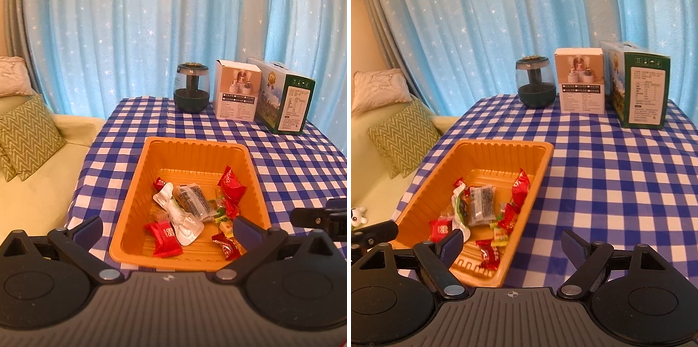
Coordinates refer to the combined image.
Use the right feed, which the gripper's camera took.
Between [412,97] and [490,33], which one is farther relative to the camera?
[412,97]

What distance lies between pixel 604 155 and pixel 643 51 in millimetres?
273

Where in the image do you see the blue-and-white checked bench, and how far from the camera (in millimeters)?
[619,187], 338 millimeters

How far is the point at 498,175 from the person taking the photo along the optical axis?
41.5 cm

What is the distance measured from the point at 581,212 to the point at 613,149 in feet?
0.61

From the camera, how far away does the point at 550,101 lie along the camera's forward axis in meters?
0.61

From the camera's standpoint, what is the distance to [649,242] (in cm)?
25.0

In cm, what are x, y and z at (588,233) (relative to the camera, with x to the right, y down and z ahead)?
(9.8, 9.1, 28.5)

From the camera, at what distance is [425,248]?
0.08 m

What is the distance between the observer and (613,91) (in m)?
0.50

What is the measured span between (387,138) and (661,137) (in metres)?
1.30

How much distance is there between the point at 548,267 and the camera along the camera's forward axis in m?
0.26

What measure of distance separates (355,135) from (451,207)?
1080 mm

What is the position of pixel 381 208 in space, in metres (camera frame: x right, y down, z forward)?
(-0.789, 0.184, 0.887)

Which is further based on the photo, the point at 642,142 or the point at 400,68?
the point at 400,68

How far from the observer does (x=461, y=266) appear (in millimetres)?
277

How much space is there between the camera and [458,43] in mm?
852

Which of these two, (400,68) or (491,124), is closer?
(491,124)
